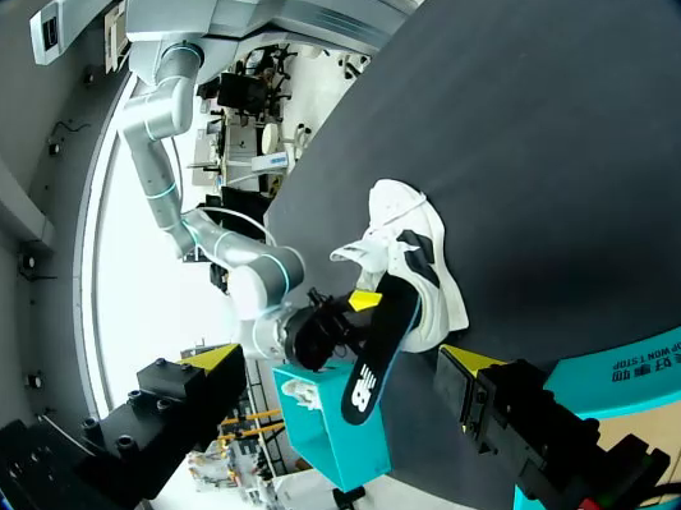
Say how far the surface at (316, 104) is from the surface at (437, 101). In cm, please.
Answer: 246.6cm
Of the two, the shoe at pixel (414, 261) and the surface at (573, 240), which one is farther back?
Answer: the shoe at pixel (414, 261)
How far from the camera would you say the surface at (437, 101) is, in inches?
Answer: 14.8in
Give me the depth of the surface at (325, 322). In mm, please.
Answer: 399mm
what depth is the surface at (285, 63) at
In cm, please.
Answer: 327.3cm
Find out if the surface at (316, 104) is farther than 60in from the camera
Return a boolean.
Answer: true
